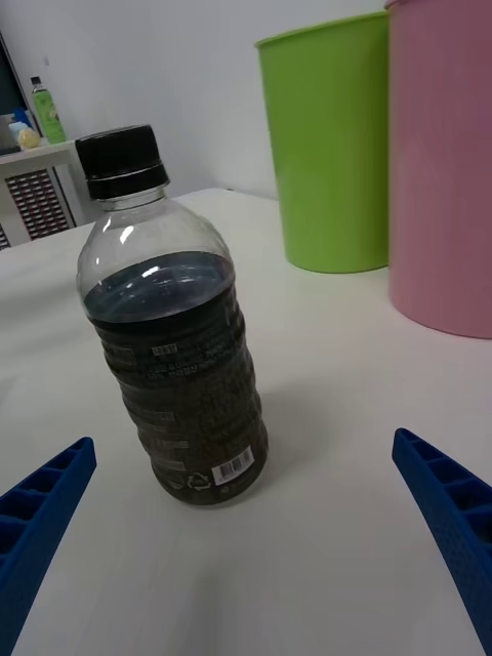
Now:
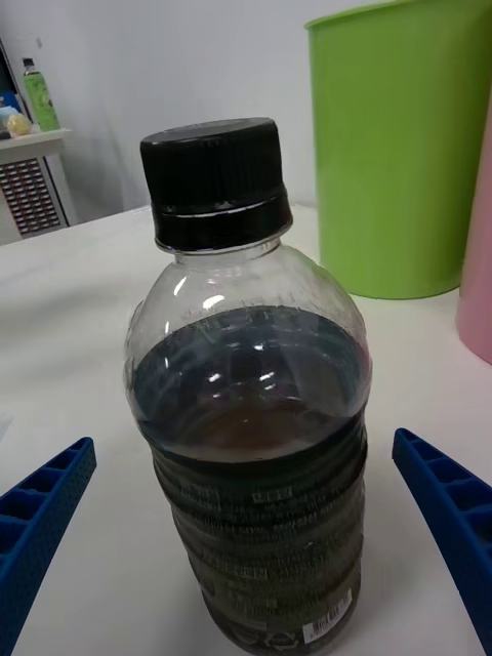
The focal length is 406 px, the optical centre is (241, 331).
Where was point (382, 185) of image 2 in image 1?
[323, 176]
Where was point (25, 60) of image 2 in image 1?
[32, 79]
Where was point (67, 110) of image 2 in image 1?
[73, 123]
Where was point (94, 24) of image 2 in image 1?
[96, 43]
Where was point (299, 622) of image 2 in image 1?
[207, 464]
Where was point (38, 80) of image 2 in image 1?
[45, 97]
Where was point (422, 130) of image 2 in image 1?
[349, 129]
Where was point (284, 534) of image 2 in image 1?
[178, 380]
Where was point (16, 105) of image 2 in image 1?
[26, 120]
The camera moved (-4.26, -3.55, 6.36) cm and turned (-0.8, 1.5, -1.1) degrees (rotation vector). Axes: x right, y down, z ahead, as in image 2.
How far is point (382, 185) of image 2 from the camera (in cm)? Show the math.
Match in image 1: (323, 176)
Lens distortion: small
Corrected for the turn = (323, 176) rotated by (0.8, -1.5, 1.1) degrees = (315, 172)
Parallax in x = 315 − 382 = -67 px
Pixels from centre = 315 − 241 = 74 px
Depth = (focal length × move right − pixels from centre × move ahead) / parallax = (406 × (-4.26) − 74 × 6.36) / (-67) = (-1729.56 − 470.64) / (-67) = -2200.2 / (-67) = 32.8 cm
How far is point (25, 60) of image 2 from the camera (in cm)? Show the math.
Match in image 1: (32, 79)
Lens distortion: small
Corrected for the turn = (32, 79) rotated by (0.8, -1.5, 1.1) degrees = (21, 63)
Parallax in x = 21 − 25 = -4 px, too small to triangulate
Estimated depth ≈ 120.0 cm
